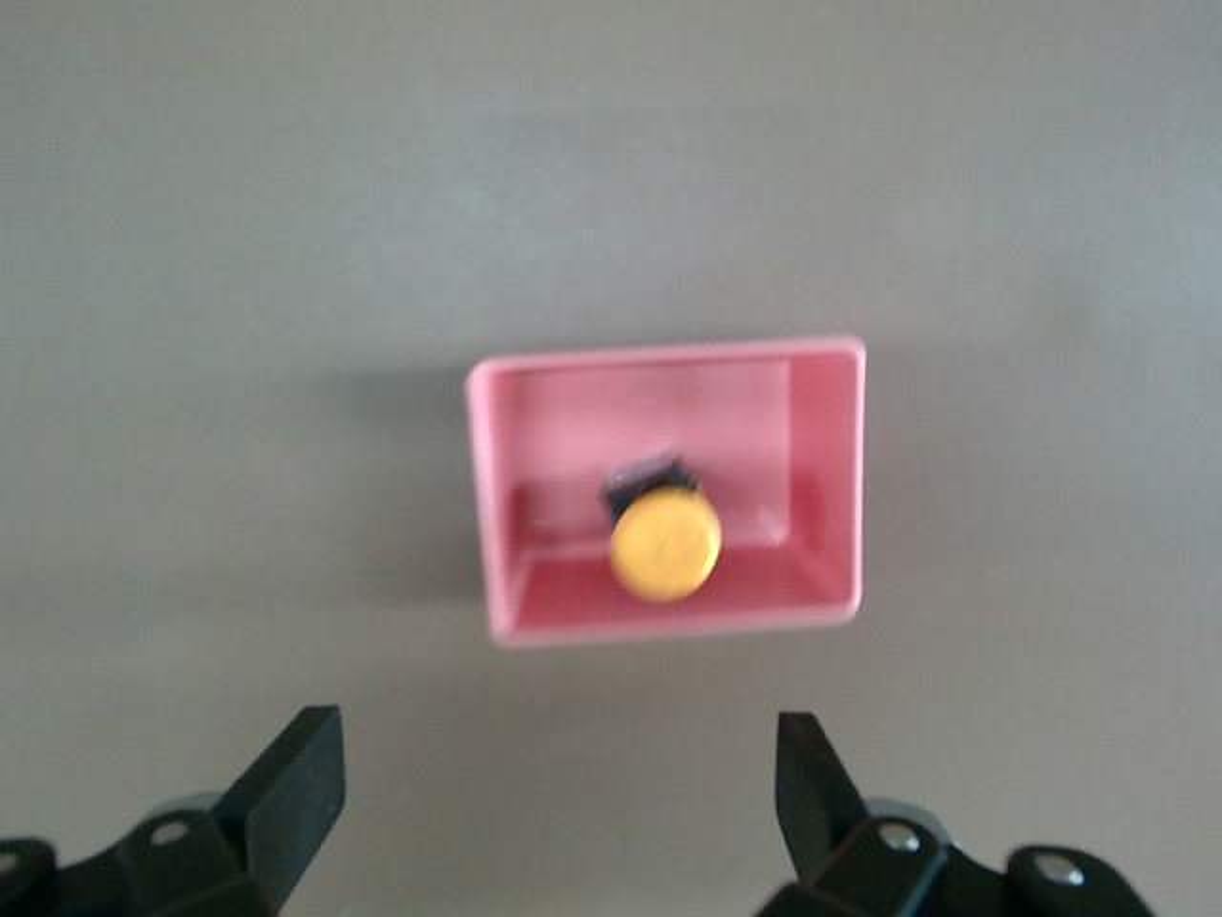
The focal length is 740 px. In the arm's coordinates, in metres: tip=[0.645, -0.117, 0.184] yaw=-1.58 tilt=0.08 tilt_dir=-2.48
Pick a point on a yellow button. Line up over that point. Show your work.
Yellow button: pixel (667, 545)
Where the gripper would land: (569, 518)
Gap right in the image ≈ 0.035 m
Gap up in the image ≈ 0.011 m (as if seen from straight overhead; perspective puts the point's pixel below the landing spot)
Image right, in the arm's axes = (cos(yaw), sin(yaw)) = (cos(-1.58), sin(-1.58)) = (-0.009, -1.000)
Image up, in the arm's axes = (-sin(yaw), cos(yaw)) = (1.000, -0.009)
Move = gap right × image right + gap up × image up = 0.035 × (-0.009, -1.000) + 0.011 × (1.000, -0.009) = (0.011, -0.035) m
Goal = tip + move = (0.645, -0.117) + (0.011, -0.035) = (0.656, -0.152) m
Distance to move = √(0.011² + (-0.035)²) = 0.037 m
Lined up before the move (within 0.02 m)? 0.037 ≥ 0.02, so no
